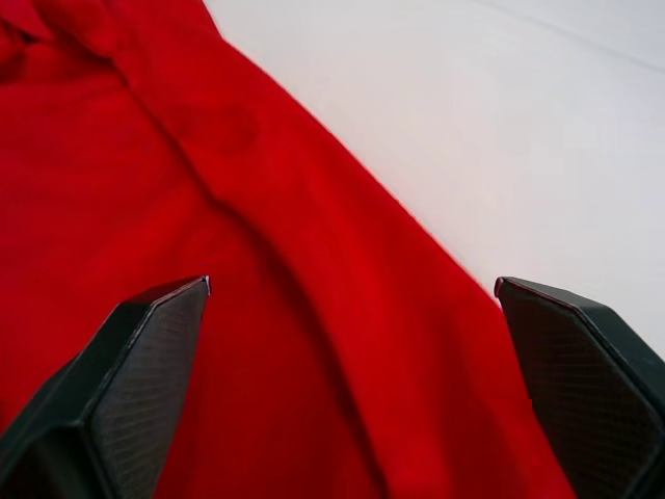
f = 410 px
Q1. Quick check: how far is the surface at 197,172 from the surface at 110,59? Roughly is fine.
A1. 0.10 m

Q2. Which has the larger depth value, the surface at 309,152 or the surface at 91,342?
A2. the surface at 309,152

Q3. Which one is closer up, the surface at 110,59 or the surface at 197,172?
A3. the surface at 197,172

Q4. Camera distance of the surface at 170,412? Roughly is fine.
A4. 0.08 m

